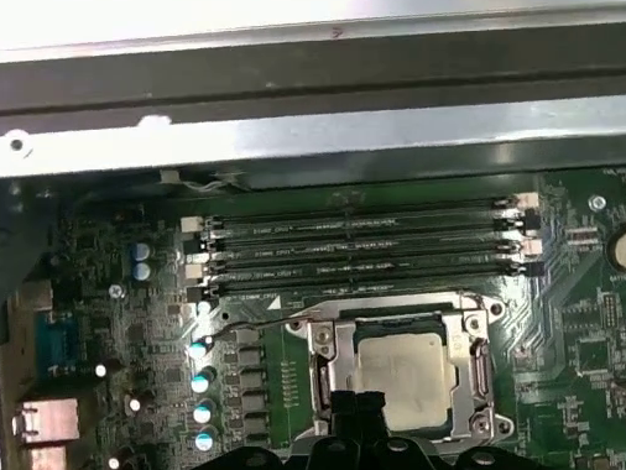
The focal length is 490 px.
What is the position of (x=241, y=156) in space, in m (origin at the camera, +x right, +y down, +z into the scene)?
(-0.012, -0.013, 0.081)

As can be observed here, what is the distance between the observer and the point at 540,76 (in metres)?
0.079

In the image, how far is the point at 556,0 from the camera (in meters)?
0.253

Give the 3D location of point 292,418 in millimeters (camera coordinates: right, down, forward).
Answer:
(-9, 85, 230)

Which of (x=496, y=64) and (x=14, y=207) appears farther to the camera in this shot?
(x=14, y=207)

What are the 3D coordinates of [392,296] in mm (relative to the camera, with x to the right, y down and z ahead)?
(37, 28, 227)

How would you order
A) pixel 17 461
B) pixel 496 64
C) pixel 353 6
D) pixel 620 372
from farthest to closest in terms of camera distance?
1. pixel 353 6
2. pixel 620 372
3. pixel 17 461
4. pixel 496 64

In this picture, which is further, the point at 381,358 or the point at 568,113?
the point at 381,358

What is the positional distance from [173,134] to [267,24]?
200 millimetres

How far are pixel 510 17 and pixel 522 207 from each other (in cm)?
11.5

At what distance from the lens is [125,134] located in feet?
0.266

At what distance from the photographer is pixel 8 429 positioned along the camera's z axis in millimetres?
199

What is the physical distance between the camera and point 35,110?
81mm

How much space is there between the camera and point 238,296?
9.04 inches

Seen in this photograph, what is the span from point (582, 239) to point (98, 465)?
25.0 cm

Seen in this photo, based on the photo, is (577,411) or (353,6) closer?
(577,411)

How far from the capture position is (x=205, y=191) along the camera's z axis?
0.218 meters

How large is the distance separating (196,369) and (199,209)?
74mm

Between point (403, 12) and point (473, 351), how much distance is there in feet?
0.578

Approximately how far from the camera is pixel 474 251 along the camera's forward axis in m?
0.226

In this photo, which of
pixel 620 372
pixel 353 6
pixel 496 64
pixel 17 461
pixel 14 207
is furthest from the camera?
pixel 353 6

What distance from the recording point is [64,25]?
0.843 ft

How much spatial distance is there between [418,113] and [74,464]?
0.213m
